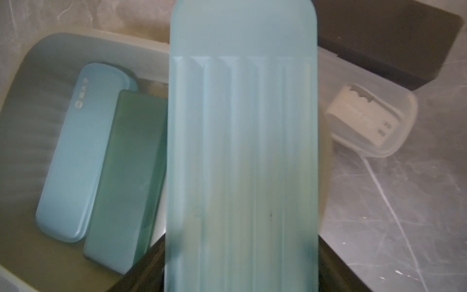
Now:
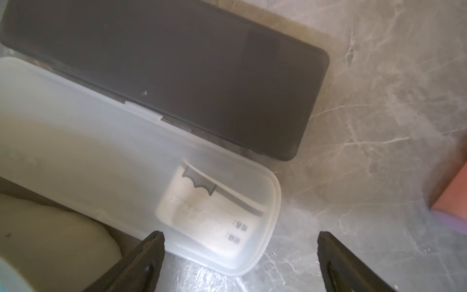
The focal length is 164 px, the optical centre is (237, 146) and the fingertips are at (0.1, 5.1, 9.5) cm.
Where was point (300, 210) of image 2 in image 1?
[421, 129]
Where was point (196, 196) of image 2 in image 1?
[359, 102]
